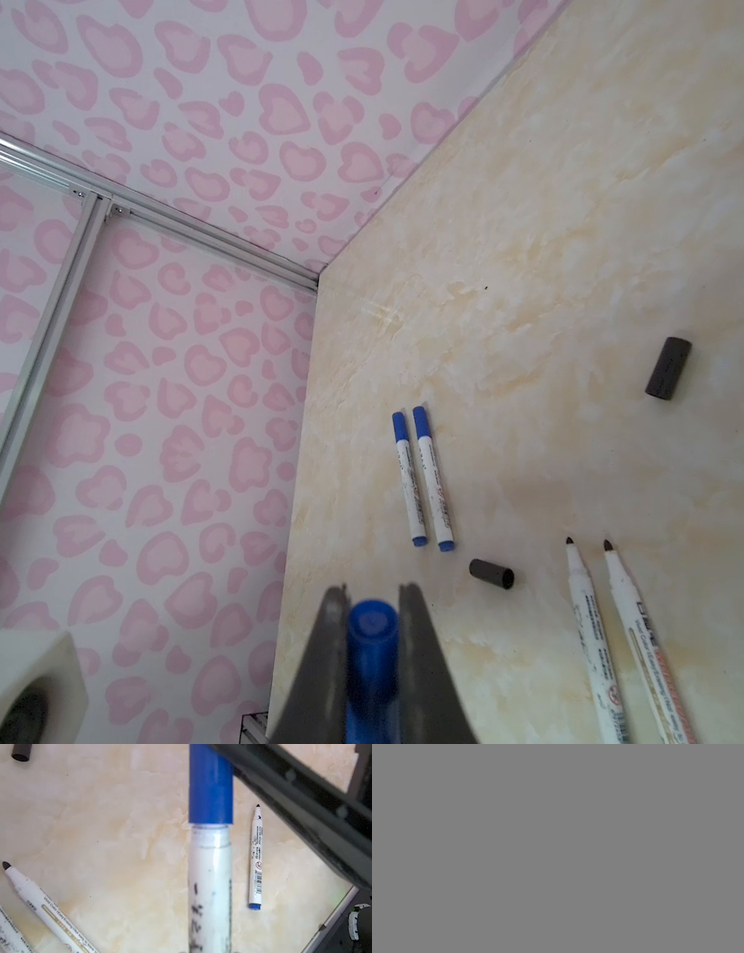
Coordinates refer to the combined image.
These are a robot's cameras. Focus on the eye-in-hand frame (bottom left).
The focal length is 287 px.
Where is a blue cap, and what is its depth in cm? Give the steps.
Position in the image: (210, 774)
Edge pixels: (188, 769), (232, 769)
Size in pixels = 232 - 188 = 44 px
Real size: about 1.3 cm
Depth = focal length * real size / size in pixels = 287 * 1.3 / 44 = 8.5 cm
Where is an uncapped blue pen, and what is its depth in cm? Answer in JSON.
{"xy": [256, 857], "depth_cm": 34.5}
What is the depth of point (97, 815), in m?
0.282
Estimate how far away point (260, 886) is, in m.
0.334
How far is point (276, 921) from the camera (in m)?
0.346
